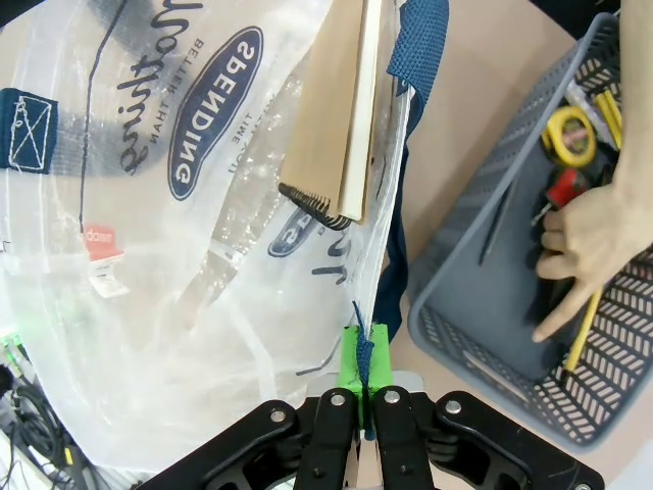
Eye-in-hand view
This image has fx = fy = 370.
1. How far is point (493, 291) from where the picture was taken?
32.8 centimetres.
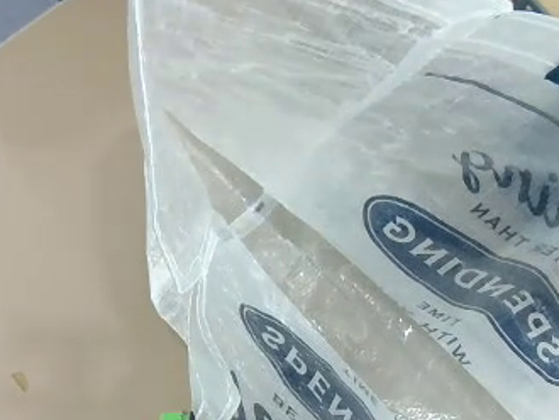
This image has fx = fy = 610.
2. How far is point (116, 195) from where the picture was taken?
36.6 centimetres.
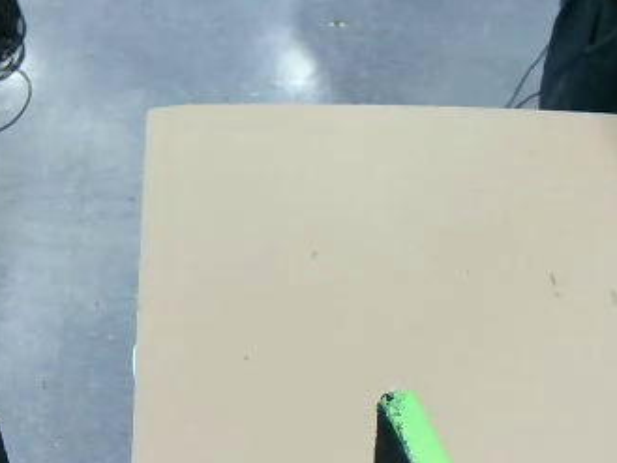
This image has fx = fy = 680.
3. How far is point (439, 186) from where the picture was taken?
55.5 centimetres.
